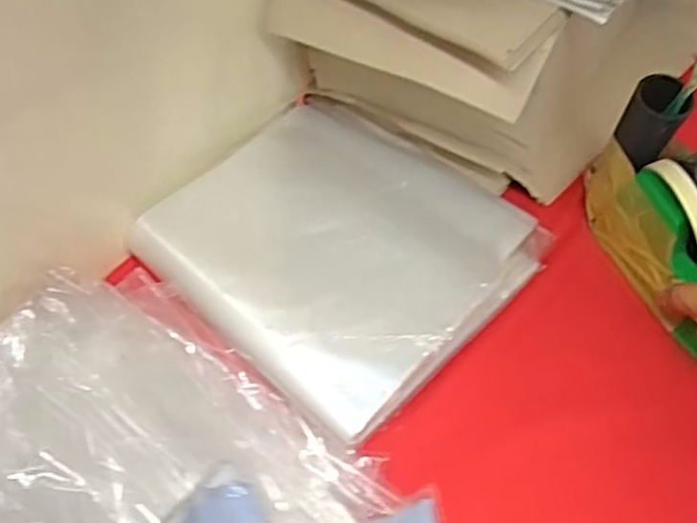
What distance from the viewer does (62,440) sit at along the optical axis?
1.270 feet

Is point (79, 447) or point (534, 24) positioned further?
point (534, 24)

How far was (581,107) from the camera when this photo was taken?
59.4 cm

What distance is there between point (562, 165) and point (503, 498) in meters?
0.271

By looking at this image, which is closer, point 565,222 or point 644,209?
point 644,209

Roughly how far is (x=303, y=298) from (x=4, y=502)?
222mm

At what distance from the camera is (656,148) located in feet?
1.667

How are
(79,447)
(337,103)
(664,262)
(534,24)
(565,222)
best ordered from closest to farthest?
(79,447), (534,24), (664,262), (565,222), (337,103)

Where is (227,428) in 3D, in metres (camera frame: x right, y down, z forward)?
(-0.068, 0.094, 0.397)

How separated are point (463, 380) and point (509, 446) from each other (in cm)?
5.7

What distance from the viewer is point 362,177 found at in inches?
22.67

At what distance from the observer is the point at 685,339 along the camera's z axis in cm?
50.0

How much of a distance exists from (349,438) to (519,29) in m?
0.281

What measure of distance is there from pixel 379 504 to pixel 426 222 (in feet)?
0.784

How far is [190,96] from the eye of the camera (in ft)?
1.731

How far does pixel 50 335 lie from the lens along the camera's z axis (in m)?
0.431

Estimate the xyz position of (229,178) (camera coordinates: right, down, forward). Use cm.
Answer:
(-9.6, -6.7, 56.7)

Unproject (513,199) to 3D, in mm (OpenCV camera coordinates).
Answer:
(136, -51, 582)

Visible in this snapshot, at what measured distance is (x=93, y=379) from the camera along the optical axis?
40.5 cm

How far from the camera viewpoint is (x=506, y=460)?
49.5 centimetres

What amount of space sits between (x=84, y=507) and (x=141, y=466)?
3.6cm

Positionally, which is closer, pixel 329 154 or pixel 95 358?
pixel 95 358

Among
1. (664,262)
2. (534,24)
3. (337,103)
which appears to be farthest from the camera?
(337,103)
